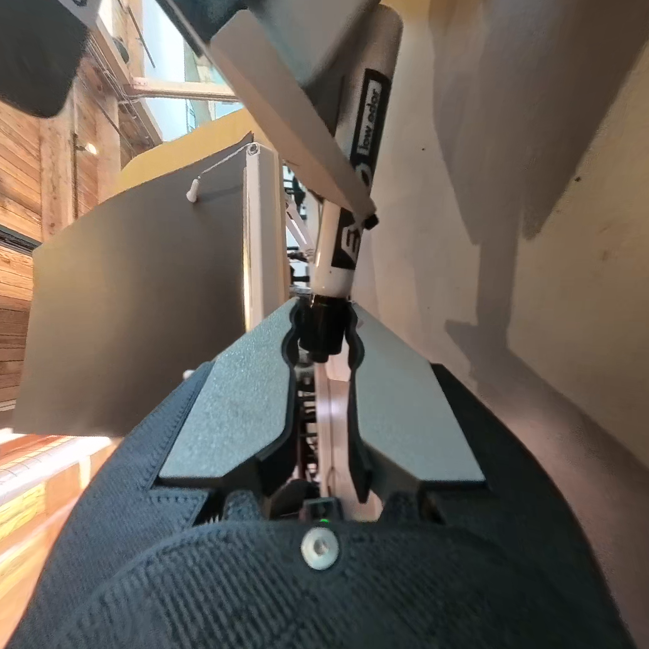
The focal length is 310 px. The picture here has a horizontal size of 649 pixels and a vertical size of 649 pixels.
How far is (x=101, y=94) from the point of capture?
190.20 inches

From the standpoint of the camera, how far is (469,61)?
12.2 centimetres

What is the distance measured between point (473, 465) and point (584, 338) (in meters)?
0.05

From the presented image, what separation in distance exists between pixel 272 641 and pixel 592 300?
0.317 feet

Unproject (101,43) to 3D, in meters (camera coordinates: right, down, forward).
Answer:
(-3.003, -3.775, 4.299)

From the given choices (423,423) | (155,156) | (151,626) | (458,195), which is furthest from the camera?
(155,156)

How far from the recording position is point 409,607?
0.04m

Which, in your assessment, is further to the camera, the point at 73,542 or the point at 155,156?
the point at 155,156

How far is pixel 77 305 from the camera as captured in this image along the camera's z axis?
403 mm

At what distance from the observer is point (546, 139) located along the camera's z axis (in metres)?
0.09

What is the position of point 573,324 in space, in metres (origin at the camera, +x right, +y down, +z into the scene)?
(0.068, 0.000, 0.084)

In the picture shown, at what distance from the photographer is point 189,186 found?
0.34 metres

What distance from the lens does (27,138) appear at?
3529mm

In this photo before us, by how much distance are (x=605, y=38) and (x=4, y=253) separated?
4.47 meters

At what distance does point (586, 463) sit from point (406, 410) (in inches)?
1.99

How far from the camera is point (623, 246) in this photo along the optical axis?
0.07m

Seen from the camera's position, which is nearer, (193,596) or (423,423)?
(193,596)

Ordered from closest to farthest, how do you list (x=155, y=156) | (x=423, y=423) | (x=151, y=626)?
(x=151, y=626)
(x=423, y=423)
(x=155, y=156)

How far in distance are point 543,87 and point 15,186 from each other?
189.67 inches

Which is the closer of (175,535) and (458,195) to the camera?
(175,535)

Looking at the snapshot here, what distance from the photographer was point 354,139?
10.5cm

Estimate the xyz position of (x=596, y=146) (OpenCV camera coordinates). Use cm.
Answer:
(6.7, -4.3, 7.7)
